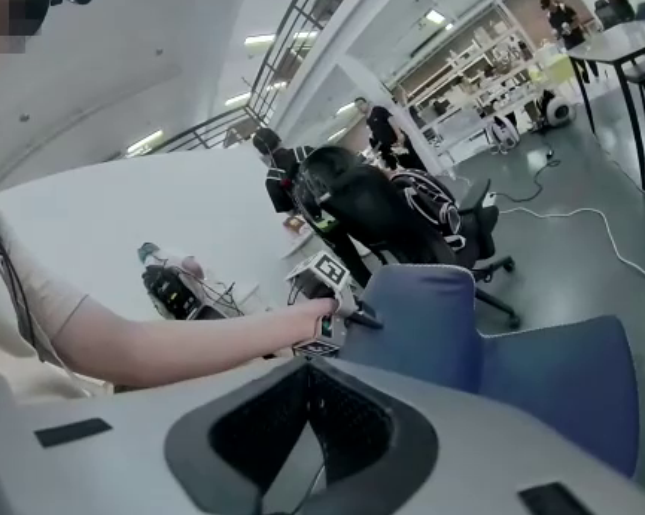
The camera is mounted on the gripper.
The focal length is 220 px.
**I want to know how far point (207, 94) is from the camera. No need to be exact.**
4.4 metres

**Which one's nearer, point (298, 250) or point (334, 76)?**
point (298, 250)

**Quick one: depth of point (280, 115)? No need to be exact.**
4.0 metres

**How far are point (119, 151) and point (200, 113) from each other? No need to be exact.**
2.3 metres

**Which is closest to the camera between point (207, 229) and point (200, 113)?**
point (207, 229)

**Point (207, 229) to point (334, 76), how far? No need to be exact.**
3.3 metres

**Estimate the camera's range to point (119, 151). No need to be exact.**
4.1 metres

